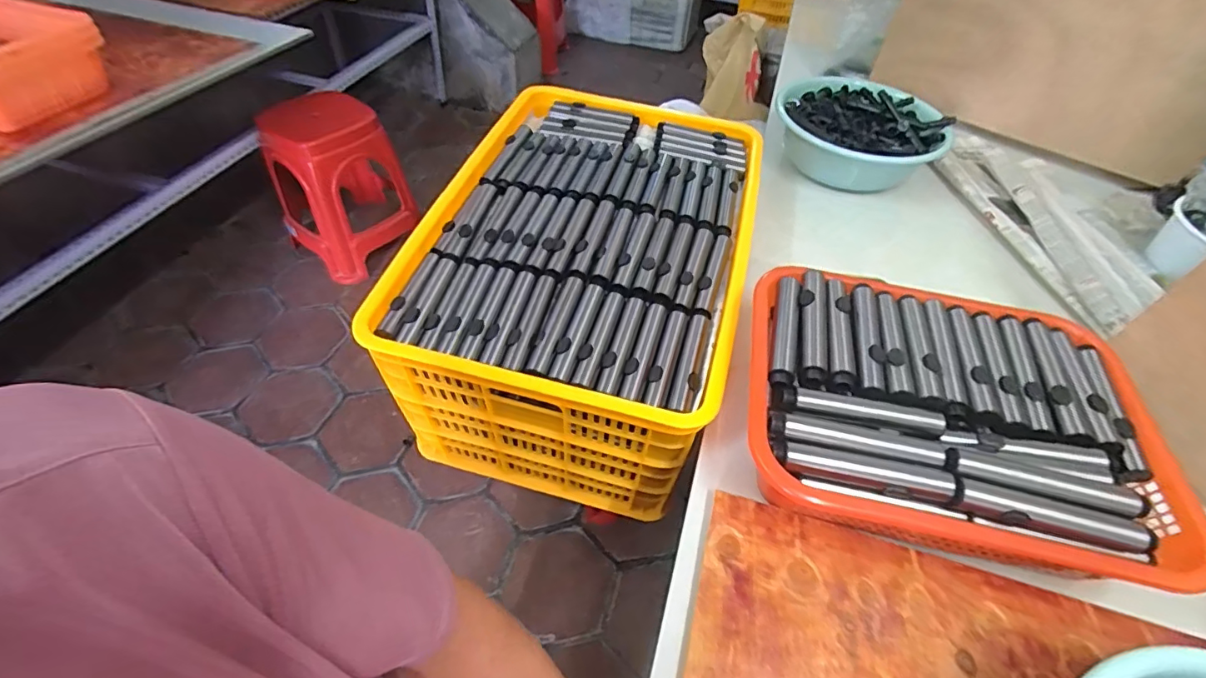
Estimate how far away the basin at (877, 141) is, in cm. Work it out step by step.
Endpoints: (776, 111), (953, 137)
Real span ≈ 33.1 cm
Span in pixels = √((953 - 776)² + (137 - 111)²) = 179 px
Focal length ≈ 520 px
Depth = focal length × real span / span in pixels = 520 × 33.1 / 179 = 96.2 cm
